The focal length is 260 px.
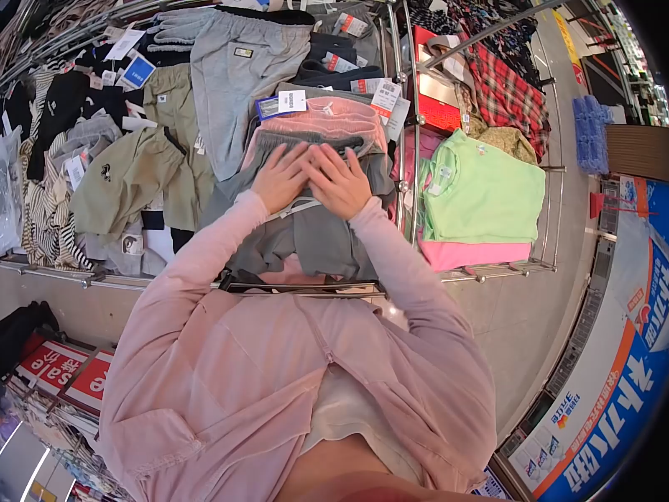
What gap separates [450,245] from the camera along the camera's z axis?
657mm

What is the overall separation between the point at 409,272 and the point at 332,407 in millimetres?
268

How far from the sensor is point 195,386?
0.178 meters

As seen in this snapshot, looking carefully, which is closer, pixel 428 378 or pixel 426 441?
pixel 426 441

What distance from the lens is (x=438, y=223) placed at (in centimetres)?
60.2

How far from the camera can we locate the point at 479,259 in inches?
28.20

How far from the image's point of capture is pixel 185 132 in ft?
1.472

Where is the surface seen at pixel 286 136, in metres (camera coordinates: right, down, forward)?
(-0.087, -0.214, 0.442)

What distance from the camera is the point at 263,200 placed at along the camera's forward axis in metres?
0.439

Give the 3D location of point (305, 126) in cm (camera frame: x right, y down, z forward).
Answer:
(-5.1, -23.8, 45.2)

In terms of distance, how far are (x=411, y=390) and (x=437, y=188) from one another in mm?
504

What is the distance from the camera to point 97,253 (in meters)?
0.440

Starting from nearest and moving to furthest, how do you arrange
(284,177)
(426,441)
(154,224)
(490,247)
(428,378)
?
(426,441)
(428,378)
(284,177)
(154,224)
(490,247)

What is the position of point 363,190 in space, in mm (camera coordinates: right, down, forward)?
(51, -104, 436)

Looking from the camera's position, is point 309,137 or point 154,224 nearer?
point 309,137

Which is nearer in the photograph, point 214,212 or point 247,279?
point 214,212

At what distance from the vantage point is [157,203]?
20.20 inches

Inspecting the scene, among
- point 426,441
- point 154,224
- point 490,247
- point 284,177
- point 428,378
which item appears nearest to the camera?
point 426,441

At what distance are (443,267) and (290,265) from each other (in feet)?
1.280

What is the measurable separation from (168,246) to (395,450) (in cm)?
62.1

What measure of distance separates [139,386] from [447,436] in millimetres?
278

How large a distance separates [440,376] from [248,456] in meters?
0.214

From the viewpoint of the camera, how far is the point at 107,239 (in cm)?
45.5
